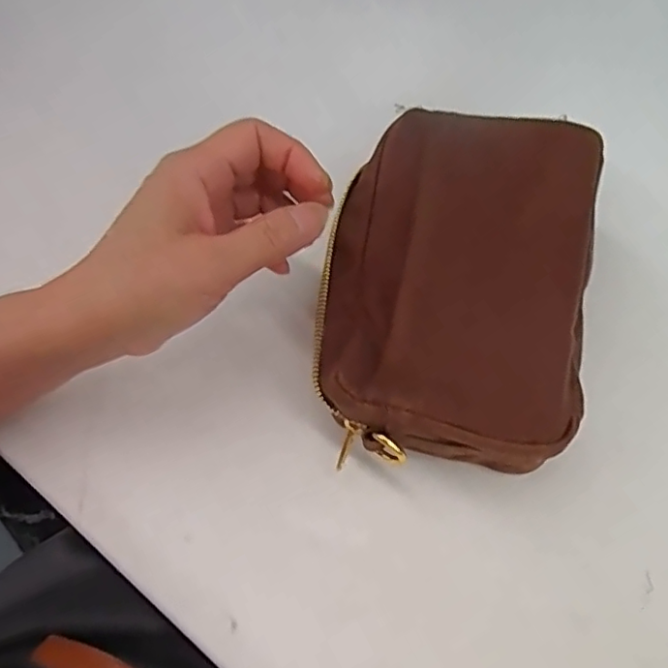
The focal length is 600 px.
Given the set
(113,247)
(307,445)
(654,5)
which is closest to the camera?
(113,247)

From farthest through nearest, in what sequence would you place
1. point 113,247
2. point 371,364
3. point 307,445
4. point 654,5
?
1. point 654,5
2. point 307,445
3. point 371,364
4. point 113,247

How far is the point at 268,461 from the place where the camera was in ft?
0.988

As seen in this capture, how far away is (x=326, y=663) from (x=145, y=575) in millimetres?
94

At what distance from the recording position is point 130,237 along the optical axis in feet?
0.814

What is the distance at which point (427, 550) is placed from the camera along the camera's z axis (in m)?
0.292

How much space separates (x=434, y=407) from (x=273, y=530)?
10.4 centimetres

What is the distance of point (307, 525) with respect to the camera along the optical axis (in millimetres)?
295

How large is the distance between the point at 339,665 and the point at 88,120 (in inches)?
20.01

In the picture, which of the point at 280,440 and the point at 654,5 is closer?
the point at 280,440

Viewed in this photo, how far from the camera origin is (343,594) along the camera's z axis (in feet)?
0.937

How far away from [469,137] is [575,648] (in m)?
0.252

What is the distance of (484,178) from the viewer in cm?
30.1

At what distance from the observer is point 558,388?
260mm

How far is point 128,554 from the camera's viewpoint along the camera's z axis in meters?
0.285

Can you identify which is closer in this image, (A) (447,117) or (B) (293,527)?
(B) (293,527)

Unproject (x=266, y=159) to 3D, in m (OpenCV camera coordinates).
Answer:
(-0.030, -0.079, 0.271)

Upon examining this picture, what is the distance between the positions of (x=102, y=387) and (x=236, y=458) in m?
0.086

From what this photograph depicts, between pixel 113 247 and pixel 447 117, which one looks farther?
pixel 447 117

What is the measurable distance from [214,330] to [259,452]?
7.8 cm

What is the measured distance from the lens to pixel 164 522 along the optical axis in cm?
28.8

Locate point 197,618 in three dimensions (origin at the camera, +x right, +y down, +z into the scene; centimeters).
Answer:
(-6.4, 13.3, 28.1)

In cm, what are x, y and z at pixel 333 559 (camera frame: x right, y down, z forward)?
(0.0, 10.9, 29.1)
